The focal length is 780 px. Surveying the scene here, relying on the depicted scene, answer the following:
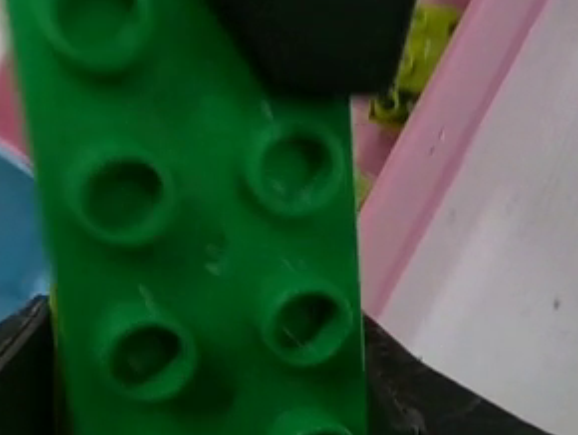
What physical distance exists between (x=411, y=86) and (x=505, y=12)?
45 mm

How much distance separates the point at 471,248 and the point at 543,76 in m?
0.07

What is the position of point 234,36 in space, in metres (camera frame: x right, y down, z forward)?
(-0.005, -0.016, 0.071)

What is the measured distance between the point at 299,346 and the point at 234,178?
2.1cm

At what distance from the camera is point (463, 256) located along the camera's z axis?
0.983 ft

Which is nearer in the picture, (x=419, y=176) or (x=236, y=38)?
(x=236, y=38)

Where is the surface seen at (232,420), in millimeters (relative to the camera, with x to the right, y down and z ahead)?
(-6, 22, 85)

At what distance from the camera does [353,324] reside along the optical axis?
8.7 cm

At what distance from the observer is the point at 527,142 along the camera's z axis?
29.6cm

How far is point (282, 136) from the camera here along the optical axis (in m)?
0.08

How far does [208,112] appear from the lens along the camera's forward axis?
0.07 meters

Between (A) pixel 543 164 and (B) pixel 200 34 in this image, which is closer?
(B) pixel 200 34

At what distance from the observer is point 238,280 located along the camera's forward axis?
80mm

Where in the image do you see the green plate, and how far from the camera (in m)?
(188, 318), 0.080 m

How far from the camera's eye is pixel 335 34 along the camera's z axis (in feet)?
0.22

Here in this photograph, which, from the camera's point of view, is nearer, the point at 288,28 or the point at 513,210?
the point at 288,28

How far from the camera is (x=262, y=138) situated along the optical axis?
7.5cm

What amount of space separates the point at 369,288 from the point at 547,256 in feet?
0.22
